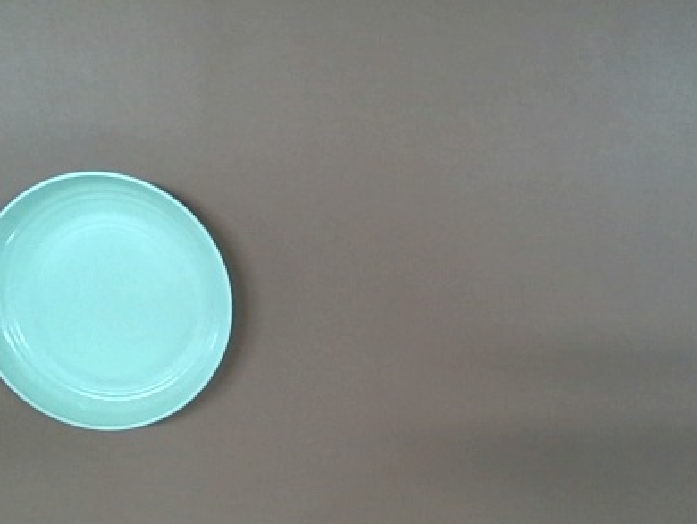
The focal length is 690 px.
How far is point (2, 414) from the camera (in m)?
0.566
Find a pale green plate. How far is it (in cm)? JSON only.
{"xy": [102, 285], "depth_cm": 53.9}
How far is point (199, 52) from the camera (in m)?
0.512
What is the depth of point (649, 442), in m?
0.561
